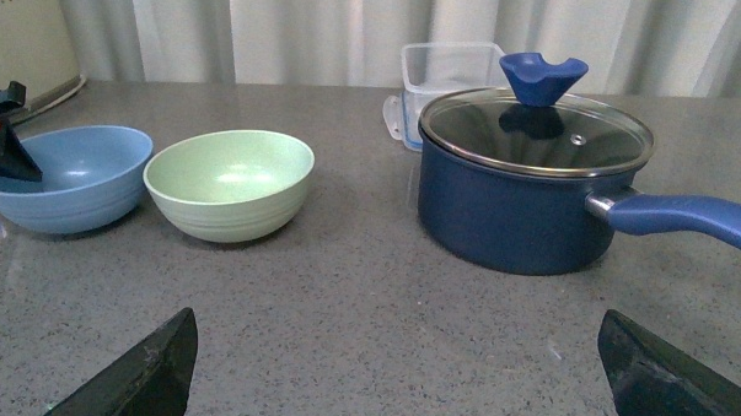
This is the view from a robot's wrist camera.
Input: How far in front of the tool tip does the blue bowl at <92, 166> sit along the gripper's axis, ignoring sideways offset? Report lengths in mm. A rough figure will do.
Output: About 346 millimeters.
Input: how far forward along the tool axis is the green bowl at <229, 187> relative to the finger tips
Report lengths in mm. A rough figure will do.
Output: Roughly 325 millimeters ahead of the tips.
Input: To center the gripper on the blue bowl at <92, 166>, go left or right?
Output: I'm going with left.
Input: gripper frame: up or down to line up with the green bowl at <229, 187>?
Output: It's down.
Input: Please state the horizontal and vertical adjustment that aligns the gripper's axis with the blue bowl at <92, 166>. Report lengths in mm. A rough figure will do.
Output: Go 252 millimeters to the left and 124 millimeters down.
